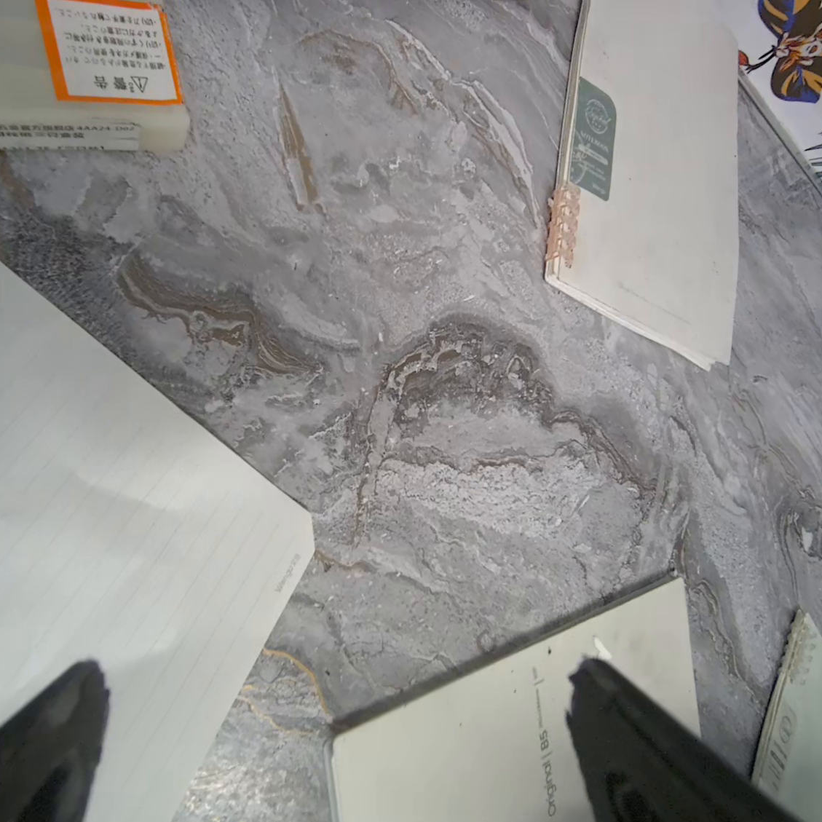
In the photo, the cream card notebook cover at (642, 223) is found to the right of the gripper.
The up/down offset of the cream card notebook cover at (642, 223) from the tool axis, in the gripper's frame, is 0.047 m up.
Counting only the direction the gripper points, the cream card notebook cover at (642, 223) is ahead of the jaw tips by 0.280 m.
